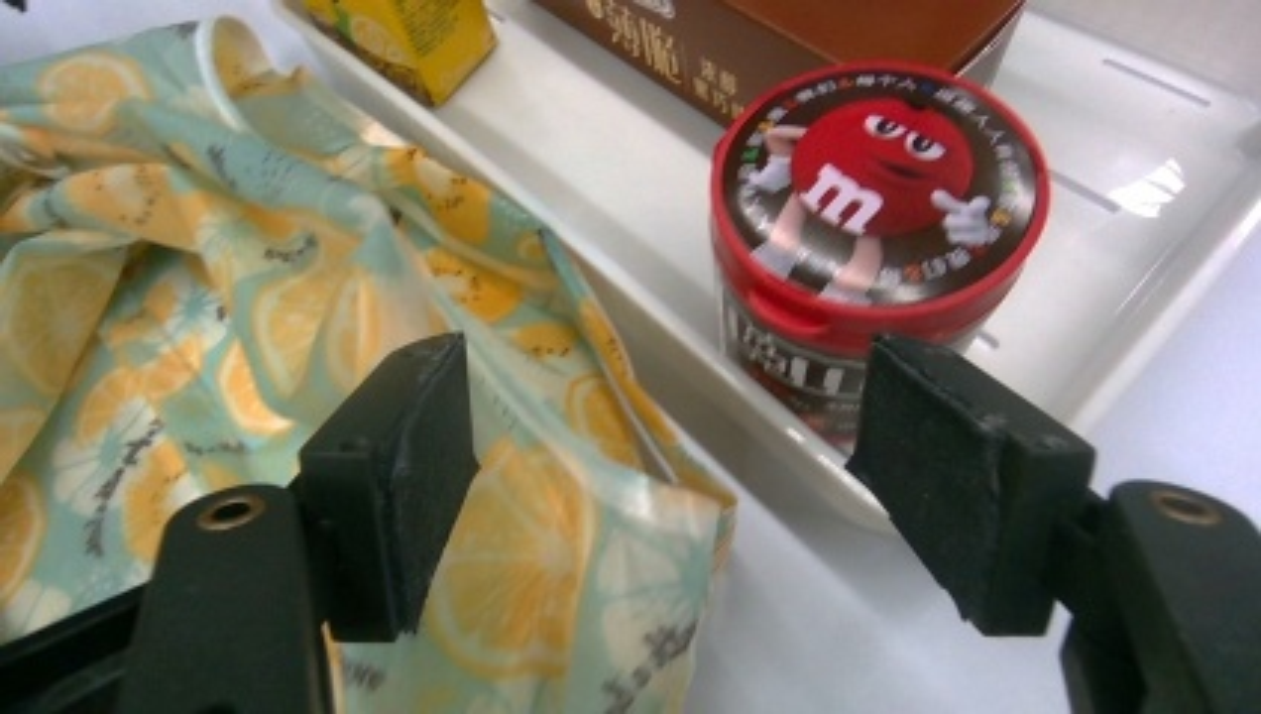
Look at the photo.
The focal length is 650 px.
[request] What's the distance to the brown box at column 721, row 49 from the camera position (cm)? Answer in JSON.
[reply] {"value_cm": 20.0}
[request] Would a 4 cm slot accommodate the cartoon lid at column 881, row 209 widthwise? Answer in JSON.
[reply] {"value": false}
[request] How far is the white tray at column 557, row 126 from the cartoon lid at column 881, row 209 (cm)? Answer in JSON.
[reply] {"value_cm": 15.9}
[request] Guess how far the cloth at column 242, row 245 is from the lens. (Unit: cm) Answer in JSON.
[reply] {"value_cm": 17.4}
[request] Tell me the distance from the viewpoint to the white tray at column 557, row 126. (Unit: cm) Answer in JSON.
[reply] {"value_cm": 24.8}
